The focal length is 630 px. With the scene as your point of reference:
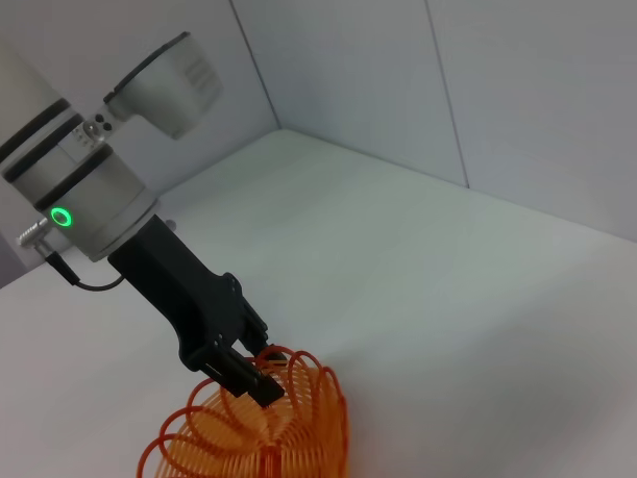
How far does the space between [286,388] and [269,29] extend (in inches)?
19.57

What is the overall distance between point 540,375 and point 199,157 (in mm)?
603

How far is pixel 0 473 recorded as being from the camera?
0.509 m

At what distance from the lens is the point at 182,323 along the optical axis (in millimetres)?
382

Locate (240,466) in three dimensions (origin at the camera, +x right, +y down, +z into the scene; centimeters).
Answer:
(-5.0, 14.6, 40.7)

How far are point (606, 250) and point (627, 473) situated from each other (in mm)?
191

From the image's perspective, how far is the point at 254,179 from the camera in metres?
0.805

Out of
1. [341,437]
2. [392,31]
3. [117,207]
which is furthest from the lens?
[392,31]

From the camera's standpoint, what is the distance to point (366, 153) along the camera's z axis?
0.748 metres

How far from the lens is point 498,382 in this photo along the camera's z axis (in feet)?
1.342

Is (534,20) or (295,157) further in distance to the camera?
(295,157)

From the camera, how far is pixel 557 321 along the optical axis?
43.5 cm

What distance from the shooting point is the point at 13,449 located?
0.528m

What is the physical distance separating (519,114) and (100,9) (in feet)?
1.713

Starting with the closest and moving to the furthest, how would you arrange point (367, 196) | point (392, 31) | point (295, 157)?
point (392, 31)
point (367, 196)
point (295, 157)

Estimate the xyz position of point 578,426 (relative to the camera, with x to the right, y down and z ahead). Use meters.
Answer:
(0.149, 0.108, 0.365)

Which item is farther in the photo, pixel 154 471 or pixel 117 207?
pixel 154 471

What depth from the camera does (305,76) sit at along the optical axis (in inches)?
30.13

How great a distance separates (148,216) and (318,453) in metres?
0.179

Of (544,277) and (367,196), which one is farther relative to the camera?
(367,196)

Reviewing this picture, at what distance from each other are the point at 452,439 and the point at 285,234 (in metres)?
0.326

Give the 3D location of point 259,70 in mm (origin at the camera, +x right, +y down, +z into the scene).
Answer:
(-82, -233, 875)

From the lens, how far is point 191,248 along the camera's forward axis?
710 millimetres
